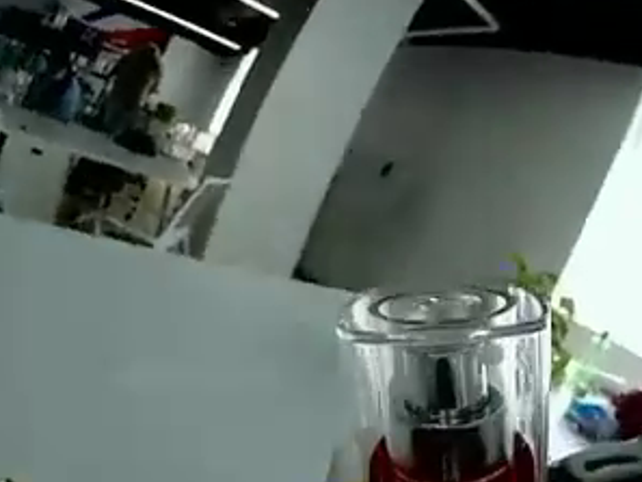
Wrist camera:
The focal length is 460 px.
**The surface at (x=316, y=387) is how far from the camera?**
31.2 in

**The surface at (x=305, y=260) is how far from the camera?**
166.8 in

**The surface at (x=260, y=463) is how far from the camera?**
20.7 in

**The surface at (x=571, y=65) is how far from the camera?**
104.6 in

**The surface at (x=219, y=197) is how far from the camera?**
117.6 in

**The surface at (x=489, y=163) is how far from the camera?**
117.1 in

